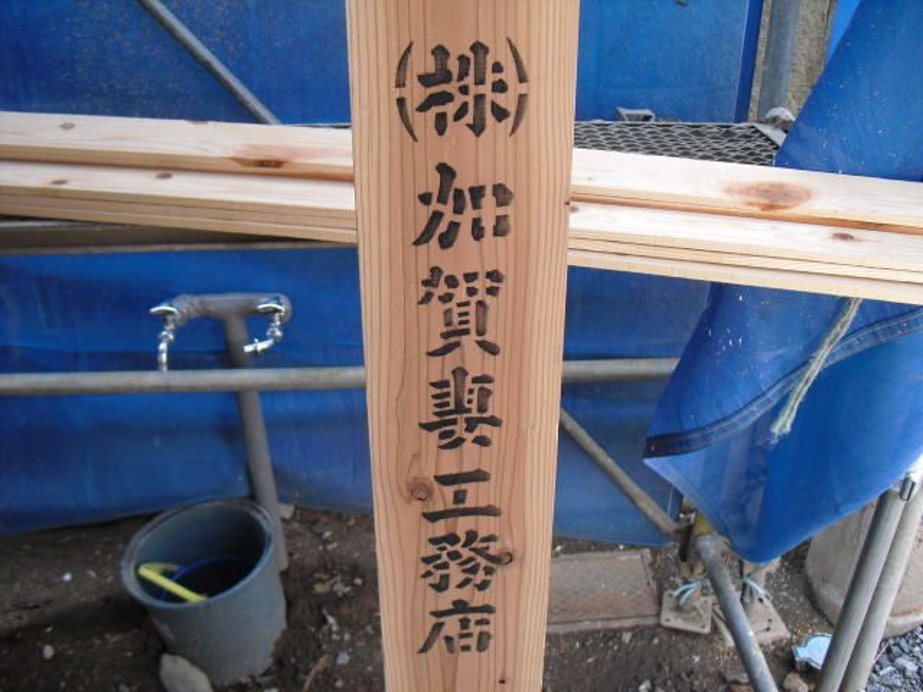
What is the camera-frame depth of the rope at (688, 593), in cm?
220.4
